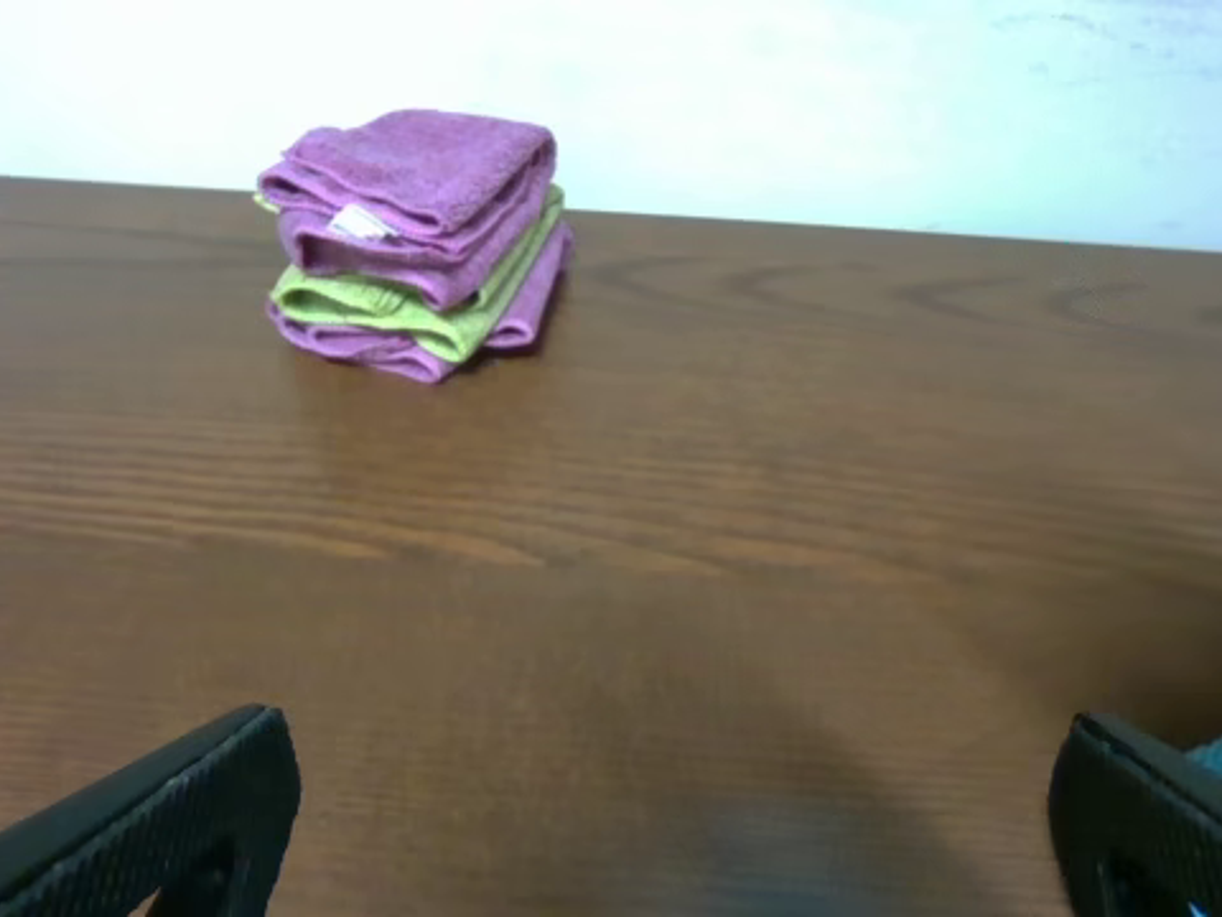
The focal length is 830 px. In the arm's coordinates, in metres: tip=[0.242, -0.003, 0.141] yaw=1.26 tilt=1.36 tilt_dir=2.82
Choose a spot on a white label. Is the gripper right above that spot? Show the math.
White label: pixel (352, 225)
Spot straight below the gripper: below the image
Offset right in the image: about -0.133 m
Offset up in the image: about 0.288 m
Image right, in the arm's axes = (cos(yaw), sin(yaw)) = (cos(1.26), sin(1.26)) = (0.306, 0.952)
Image up, in the arm's axes = (-sin(yaw), cos(yaw)) = (-0.952, 0.306)
Move = offset right * image right + offset up * image up = -0.133 * (0.306, 0.952) + 0.288 * (-0.952, 0.306) = (-0.315, -0.038) m
New position = tip + move = (0.242, -0.003) + (-0.315, -0.038) = (-0.073, -0.041) m
Length of the move = sqrt((-0.315)^2 + (-0.038)^2) = 0.317 m
Lined up (within 0.02 m)? 0.317 >= 0.02, so no
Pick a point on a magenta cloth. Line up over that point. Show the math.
Magenta cloth: pixel (444, 169)
Spot straight below the gripper: below the image
Offset right in the image: about -0.105 m
Offset up in the image: about 0.346 m
Image right, in the arm's axes = (cos(yaw), sin(yaw)) = (cos(1.26), sin(1.26)) = (0.306, 0.952)
Image up, in the arm's axes = (-sin(yaw), cos(yaw)) = (-0.952, 0.306)
Move = offset right * image right + offset up * image up = -0.105 * (0.306, 0.952) + 0.346 * (-0.952, 0.306) = (-0.362, 0.006) m
New position = tip + move = (0.242, -0.003) + (-0.362, 0.006) = (-0.120, 0.003) m
Length of the move = sqrt((-0.362)^2 + 0.006^2) = 0.362 m
Lined up before moving (within 0.02 m)? 0.362 >= 0.02, so no
